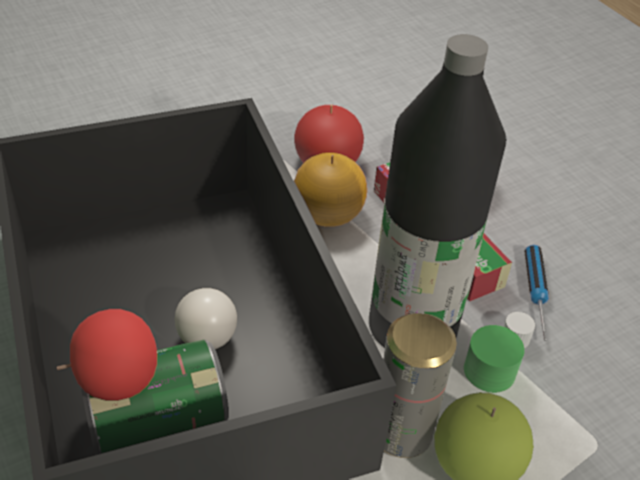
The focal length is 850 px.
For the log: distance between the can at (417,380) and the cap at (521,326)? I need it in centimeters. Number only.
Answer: 20.1
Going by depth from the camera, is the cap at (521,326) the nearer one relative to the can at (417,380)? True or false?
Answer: False.
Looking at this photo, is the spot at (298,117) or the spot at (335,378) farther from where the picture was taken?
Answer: spot at (298,117)
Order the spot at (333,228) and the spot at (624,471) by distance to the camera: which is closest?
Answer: spot at (624,471)
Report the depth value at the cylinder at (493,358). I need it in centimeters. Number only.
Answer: 75.4
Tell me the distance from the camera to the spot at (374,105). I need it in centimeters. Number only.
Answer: 108.6
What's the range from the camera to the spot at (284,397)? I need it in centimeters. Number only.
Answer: 75.6
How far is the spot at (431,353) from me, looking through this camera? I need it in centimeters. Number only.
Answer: 63.3
